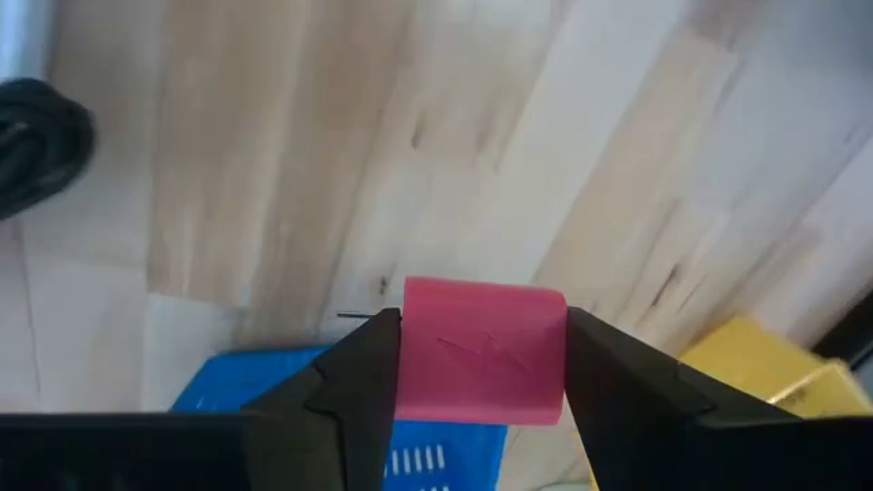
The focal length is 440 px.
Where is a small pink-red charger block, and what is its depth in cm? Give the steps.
Location: (483, 329)
Endpoints: (478, 422), (487, 284)
Size in pixels = √((487 - 478)² + (422 - 284)²) = 138 px
Actual size ≈ 3.2 cm
Distance = focal length × actual size / size in pixels = 440 × 3.2 / 138 = 10.2 cm
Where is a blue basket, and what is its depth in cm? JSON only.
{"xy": [444, 456], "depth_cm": 27.3}
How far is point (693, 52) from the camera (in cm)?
17.8
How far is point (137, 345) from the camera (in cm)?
21.0
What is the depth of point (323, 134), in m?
0.172
